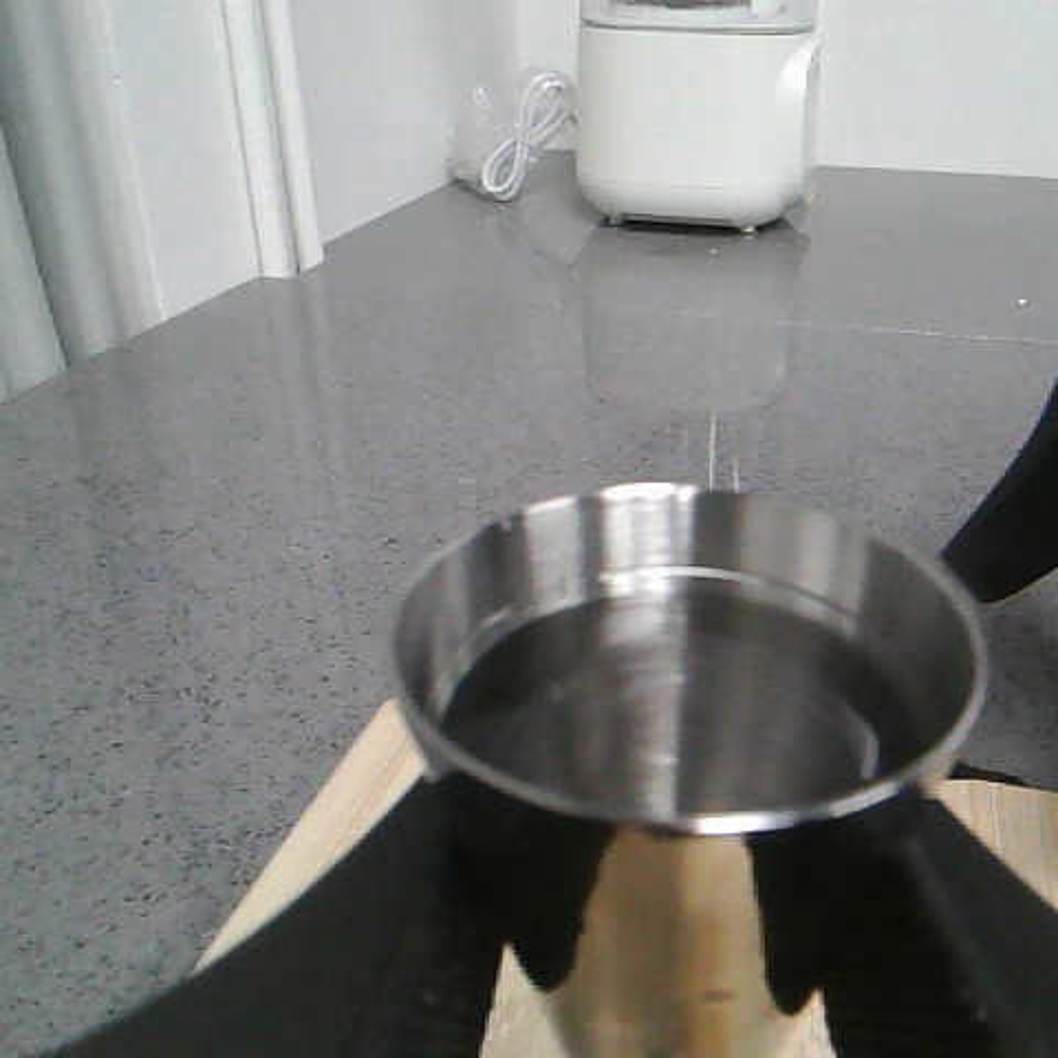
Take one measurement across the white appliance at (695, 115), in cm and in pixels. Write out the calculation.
Physical size: about 20.4 cm
Edges: (578, 115), (814, 115)
Apparent size = 814 - 578 = 236 px
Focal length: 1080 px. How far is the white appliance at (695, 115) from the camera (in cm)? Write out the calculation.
Distance = focal length * physical size / apparent size = 1080 * 20.4 / 236 = 93.4 cm
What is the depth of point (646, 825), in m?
0.067
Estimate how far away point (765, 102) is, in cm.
90.6
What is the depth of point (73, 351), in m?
0.649
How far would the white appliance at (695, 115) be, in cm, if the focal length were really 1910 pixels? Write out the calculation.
Distance = focal length * physical size / apparent size = 1910 * 20.4 / 236 = 165.1 cm
